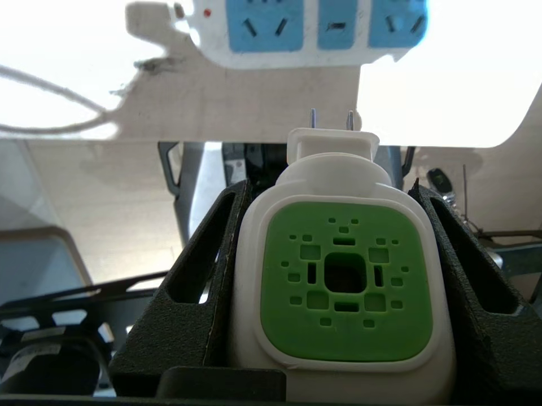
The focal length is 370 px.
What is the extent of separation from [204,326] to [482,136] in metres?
0.25

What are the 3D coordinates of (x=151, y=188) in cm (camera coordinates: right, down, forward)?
(-35.1, -4.2, 111.6)

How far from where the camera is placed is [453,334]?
0.08 metres

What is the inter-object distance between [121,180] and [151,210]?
0.417 feet

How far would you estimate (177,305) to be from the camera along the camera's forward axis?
0.09m

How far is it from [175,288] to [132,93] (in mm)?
164

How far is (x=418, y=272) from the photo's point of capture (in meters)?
0.09

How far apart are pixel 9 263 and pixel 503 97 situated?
1300 millimetres

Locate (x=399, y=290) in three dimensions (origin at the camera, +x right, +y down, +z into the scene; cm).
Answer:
(3.0, 2.1, 8.4)

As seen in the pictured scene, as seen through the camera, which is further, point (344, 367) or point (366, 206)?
point (366, 206)

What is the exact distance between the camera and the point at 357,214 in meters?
0.09

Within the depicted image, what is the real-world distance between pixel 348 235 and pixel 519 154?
116.5 cm

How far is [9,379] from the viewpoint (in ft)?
1.22

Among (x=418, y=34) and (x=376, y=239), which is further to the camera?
(x=418, y=34)

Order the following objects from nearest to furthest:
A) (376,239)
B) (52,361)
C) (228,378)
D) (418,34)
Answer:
(228,378) → (376,239) → (418,34) → (52,361)

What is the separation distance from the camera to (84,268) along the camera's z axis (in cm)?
129.2

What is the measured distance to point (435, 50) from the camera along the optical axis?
0.700ft

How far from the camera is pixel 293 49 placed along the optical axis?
18.4cm

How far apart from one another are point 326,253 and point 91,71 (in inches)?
7.44

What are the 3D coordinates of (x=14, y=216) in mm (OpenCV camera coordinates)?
(-758, 40, 1141)

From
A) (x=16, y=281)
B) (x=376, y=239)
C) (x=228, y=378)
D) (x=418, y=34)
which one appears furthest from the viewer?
(x=16, y=281)

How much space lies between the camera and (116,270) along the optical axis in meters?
1.31

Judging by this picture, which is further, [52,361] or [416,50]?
[52,361]
